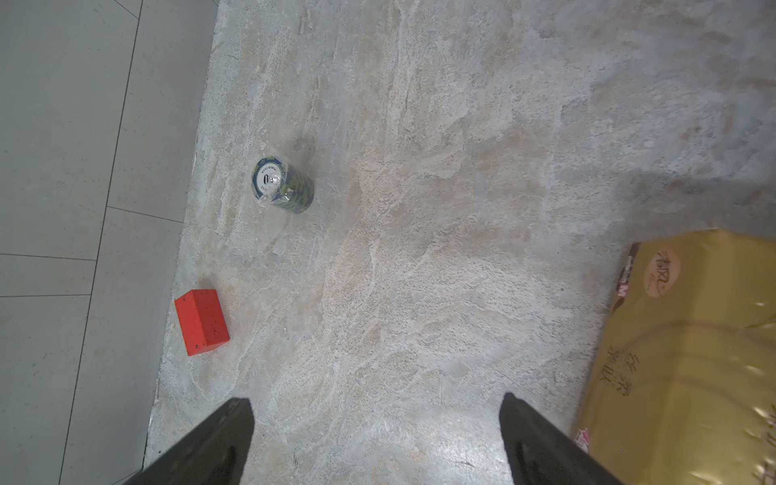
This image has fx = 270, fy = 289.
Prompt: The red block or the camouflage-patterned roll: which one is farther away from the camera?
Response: red block

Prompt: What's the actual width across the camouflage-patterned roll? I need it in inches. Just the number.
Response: 1.4

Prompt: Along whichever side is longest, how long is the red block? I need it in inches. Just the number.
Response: 2.4

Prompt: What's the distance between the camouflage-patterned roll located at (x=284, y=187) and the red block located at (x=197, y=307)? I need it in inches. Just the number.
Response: 6.0

